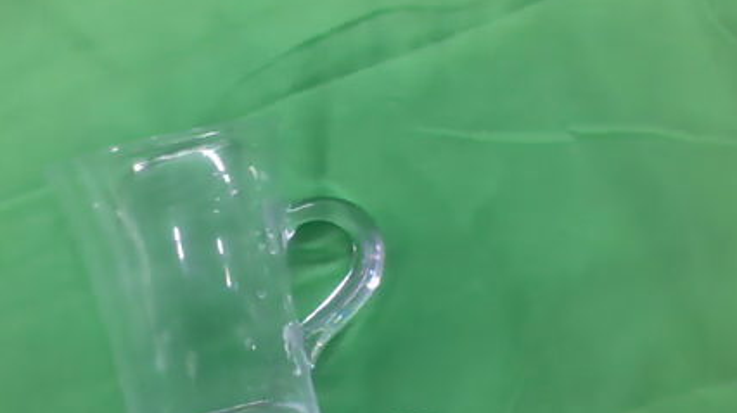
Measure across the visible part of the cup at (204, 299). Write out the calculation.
True size: about 12.7 cm
Edge pixels: (108, 331), (381, 242)
Size in pixels = sqrt((381 - 108)^2 + (331 - 242)^2) = 287 px
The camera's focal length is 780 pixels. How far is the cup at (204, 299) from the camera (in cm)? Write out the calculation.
Depth = focal length * true size / size in pixels = 780 * 12.7 / 287 = 34.5 cm
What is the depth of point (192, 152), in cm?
34.4
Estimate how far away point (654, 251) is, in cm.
33.0
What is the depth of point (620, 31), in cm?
33.2
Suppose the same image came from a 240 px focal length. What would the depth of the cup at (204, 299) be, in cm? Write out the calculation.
Depth = focal length * true size / size in pixels = 240 * 12.7 / 287 = 10.6 cm
